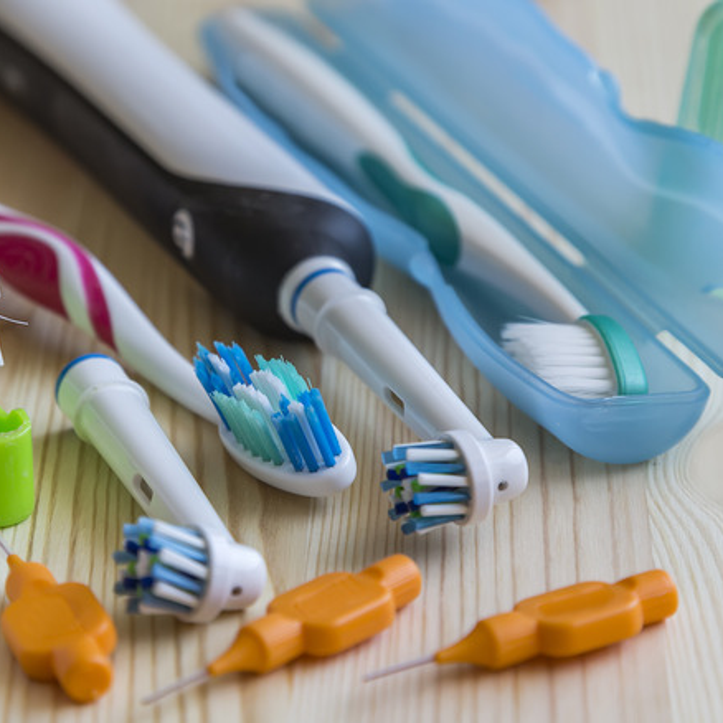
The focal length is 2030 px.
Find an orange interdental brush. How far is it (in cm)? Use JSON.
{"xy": [560, 623], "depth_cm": 31.8}
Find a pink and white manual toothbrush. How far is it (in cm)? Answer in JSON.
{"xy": [80, 299], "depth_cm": 39.4}
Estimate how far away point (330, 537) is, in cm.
35.0
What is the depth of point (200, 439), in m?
0.376
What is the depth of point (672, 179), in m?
0.392
